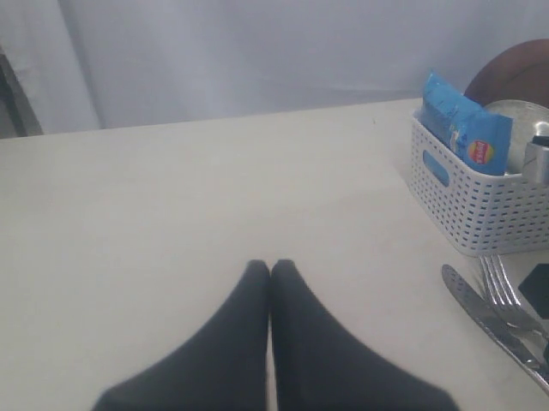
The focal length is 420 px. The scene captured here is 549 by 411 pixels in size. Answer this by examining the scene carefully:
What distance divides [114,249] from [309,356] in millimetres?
380

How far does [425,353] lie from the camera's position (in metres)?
0.301

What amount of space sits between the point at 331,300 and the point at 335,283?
0.019 m

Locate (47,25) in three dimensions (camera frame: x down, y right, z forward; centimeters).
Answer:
(-28.9, -40.3, 76.4)

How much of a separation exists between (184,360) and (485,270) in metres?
0.359

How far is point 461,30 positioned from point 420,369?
836 millimetres

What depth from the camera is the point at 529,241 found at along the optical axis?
0.363 m

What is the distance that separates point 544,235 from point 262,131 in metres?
0.376

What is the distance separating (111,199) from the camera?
487 millimetres

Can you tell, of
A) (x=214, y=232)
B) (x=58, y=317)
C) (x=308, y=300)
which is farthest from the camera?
(x=214, y=232)

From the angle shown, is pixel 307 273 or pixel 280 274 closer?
pixel 280 274

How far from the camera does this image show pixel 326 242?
1.329 ft

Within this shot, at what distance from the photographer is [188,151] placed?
0.577 meters

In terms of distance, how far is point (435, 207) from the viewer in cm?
40.0

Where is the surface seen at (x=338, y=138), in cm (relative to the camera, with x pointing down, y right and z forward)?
(-6.7, 9.1, 58.8)

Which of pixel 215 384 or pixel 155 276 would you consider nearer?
pixel 215 384

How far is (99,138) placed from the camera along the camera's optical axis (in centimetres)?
62.4

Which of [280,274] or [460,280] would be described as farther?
[460,280]

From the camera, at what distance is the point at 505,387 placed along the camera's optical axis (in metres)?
0.277

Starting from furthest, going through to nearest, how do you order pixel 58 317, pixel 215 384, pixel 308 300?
pixel 58 317 → pixel 308 300 → pixel 215 384

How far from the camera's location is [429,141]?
0.377 m

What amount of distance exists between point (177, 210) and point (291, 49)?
0.575m

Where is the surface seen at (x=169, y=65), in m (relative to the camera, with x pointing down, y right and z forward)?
(-0.241, -0.205, 0.843)
